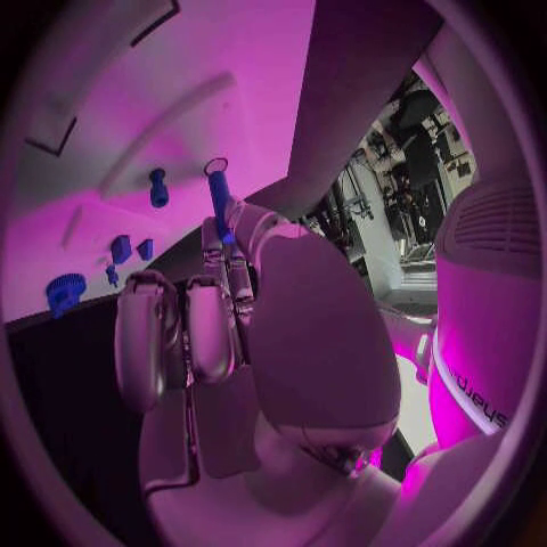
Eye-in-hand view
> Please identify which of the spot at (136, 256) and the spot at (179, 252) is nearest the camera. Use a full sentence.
Of the spot at (179, 252) and the spot at (136, 256), the one nearer the lens is the spot at (136, 256).
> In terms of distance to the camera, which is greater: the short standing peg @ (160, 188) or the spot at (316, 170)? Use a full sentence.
Depth comparison of the short standing peg @ (160, 188) and the spot at (316, 170): the farther is the spot at (316, 170).
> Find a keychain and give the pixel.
The camera can't see the keychain from here.
